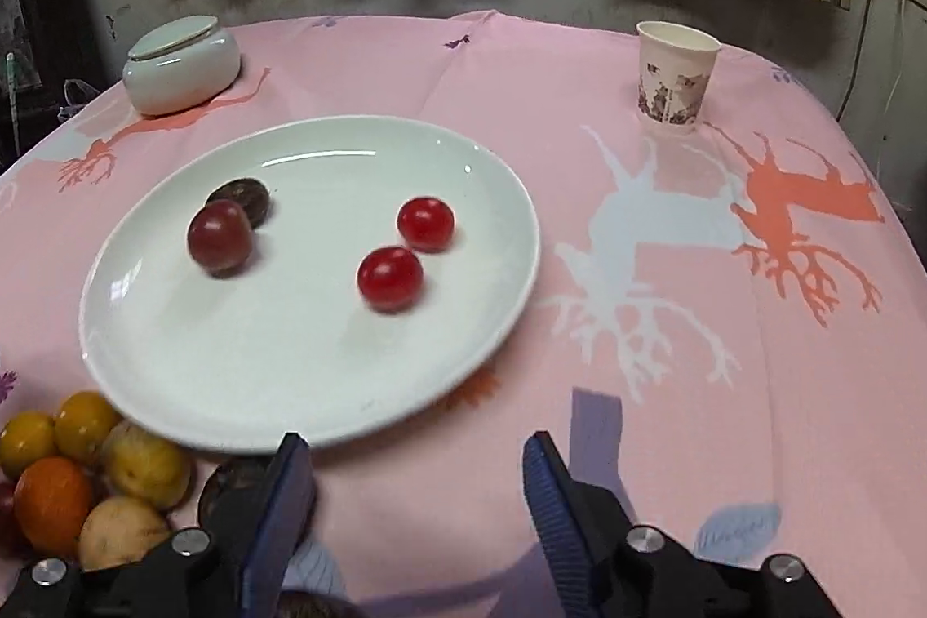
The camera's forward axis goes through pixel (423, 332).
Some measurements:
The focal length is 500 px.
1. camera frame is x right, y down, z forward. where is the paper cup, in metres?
(0.198, -0.198, 0.311)
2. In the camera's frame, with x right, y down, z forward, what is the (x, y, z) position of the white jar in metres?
(-0.241, -0.269, 0.433)
